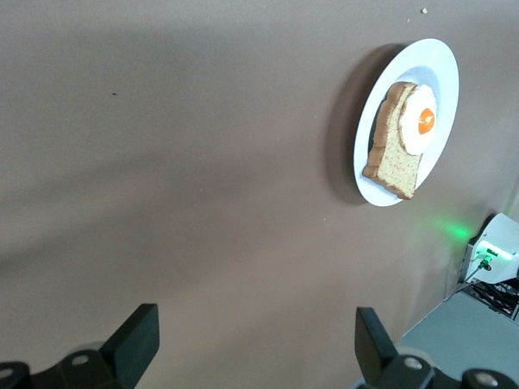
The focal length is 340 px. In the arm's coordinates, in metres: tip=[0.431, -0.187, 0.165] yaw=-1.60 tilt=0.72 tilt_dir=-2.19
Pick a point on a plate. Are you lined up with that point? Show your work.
Plate: at (426, 61)
Going straight down, the gripper lands at: (147, 199)
Offset right in the picture ≈ 0.347 m
Offset up in the picture ≈ 0.093 m
Picture right, in the arm's axes = (cos(yaw), sin(yaw)) = (cos(-1.60), sin(-1.60)) = (-0.029, -1.000)
Picture up, in the arm's axes = (-sin(yaw), cos(yaw)) = (1.000, -0.029)
Move = offset right * picture right + offset up * picture up = 0.347 * (-0.029, -1.000) + 0.093 * (1.000, -0.029) = (0.083, -0.350) m
Target = tip + move = (0.431, -0.187) + (0.083, -0.350) = (0.514, -0.537) m
Distance to move = sqrt(0.083^2 + (-0.350)^2) = 0.360 m
Lined up (within 0.02 m)? 0.360 >= 0.02, so no
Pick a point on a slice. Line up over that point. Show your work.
Slice: at (391, 168)
Going straight down, the gripper lands at: (147, 199)
Offset right in the picture ≈ 0.290 m
Offset up in the picture ≈ -0.031 m, ignoring height (the point only appears above the landing spot because of the viewpoint)
Picture right, in the arm's axes = (cos(yaw), sin(yaw)) = (cos(-1.60), sin(-1.60)) = (-0.029, -1.000)
Picture up, in the arm's axes = (-sin(yaw), cos(yaw)) = (1.000, -0.029)
Move = offset right * picture right + offset up * picture up = 0.290 * (-0.029, -1.000) + (-0.031) * (1.000, -0.029) = (-0.039, -0.289) m
Target = tip + move = (0.431, -0.187) + (-0.039, -0.289) = (0.392, -0.476) m
Distance to move = sqrt((-0.039)^2 + (-0.289)^2) = 0.292 m
Lined up before moving (within 0.02 m)? 0.292 >= 0.02, so no
